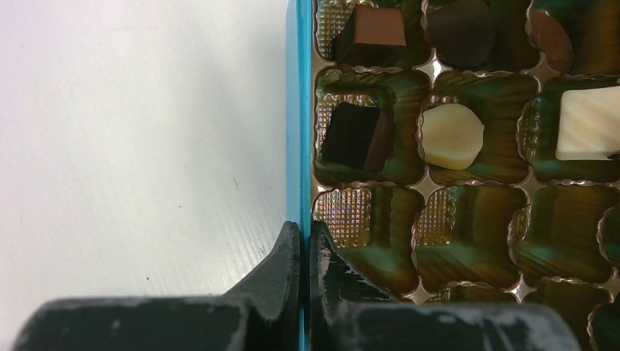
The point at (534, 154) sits 21 cm from the camera.
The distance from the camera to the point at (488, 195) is 21 cm.
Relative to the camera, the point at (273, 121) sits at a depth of 23 cm.
